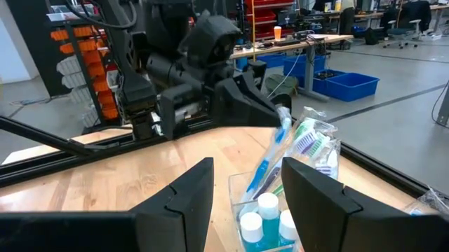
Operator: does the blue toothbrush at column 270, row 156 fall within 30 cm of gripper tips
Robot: Yes.
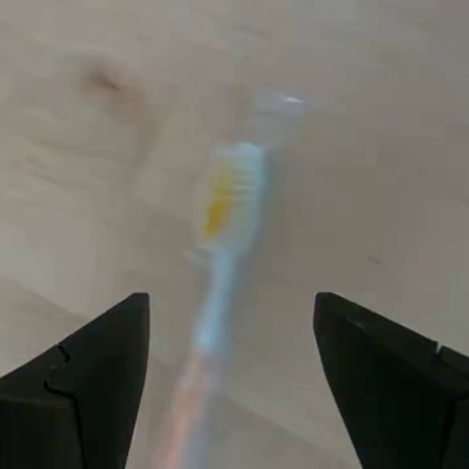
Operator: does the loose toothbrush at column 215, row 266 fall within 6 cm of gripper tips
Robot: Yes.
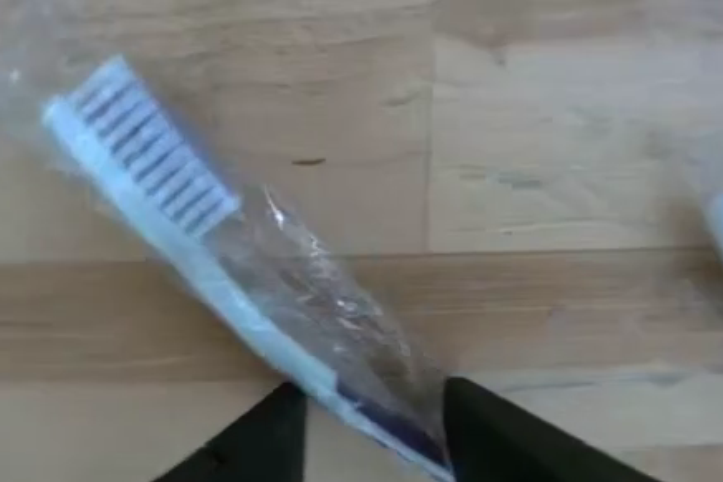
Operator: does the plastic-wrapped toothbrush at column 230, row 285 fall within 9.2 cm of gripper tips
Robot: Yes.
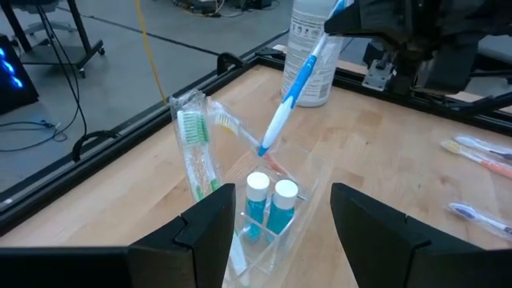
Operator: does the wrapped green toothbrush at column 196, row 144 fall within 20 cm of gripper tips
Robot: Yes.
